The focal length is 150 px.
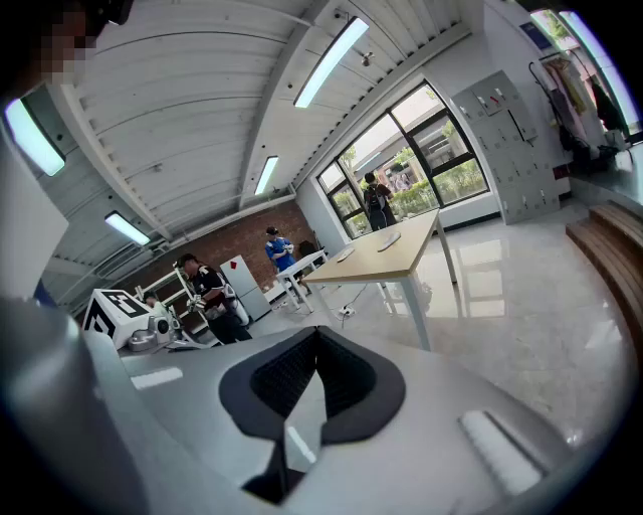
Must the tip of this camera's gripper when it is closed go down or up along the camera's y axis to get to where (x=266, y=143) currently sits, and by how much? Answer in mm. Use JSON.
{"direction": "up", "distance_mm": 1807}

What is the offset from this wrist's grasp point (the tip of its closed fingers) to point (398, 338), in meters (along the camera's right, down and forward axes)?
(0.610, 0.611, 0.904)

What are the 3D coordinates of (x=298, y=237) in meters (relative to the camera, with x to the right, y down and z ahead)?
(-0.647, -0.447, 4.502)

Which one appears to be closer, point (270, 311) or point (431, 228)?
point (431, 228)

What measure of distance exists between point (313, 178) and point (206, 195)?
2.66 metres

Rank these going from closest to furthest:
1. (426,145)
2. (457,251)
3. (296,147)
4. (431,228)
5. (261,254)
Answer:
(431,228), (457,251), (426,145), (296,147), (261,254)

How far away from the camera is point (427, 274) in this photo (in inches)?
60.37

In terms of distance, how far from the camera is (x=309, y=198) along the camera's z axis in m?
4.20

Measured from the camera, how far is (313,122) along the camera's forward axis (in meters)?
2.09

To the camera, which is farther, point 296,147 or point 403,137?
point 296,147

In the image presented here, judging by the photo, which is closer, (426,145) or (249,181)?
(426,145)

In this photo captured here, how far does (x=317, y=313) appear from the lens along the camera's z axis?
6.864 feet

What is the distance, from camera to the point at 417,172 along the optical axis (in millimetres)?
2271

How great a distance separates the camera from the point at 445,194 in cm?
210.2

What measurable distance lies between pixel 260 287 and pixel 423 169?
4267 mm

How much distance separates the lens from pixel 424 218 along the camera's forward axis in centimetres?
102.3

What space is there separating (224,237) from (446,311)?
4.15m

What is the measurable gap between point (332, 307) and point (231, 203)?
3.19 metres

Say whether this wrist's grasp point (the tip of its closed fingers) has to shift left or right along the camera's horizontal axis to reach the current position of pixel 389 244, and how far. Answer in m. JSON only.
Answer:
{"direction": "right", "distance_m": 0.439}

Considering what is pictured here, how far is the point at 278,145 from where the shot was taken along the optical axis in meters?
2.26

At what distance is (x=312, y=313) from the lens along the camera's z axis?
216.4cm

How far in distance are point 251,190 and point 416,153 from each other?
11.454 ft

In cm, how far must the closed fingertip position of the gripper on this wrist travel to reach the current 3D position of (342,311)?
181.3

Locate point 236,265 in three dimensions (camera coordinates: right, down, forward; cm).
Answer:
(-173.1, 25.3, 290.0)

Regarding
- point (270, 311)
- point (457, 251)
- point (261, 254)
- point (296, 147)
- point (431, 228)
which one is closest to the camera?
point (431, 228)

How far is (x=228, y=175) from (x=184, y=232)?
1573mm

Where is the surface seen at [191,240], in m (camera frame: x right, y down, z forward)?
(-2.961, -0.272, 2.866)
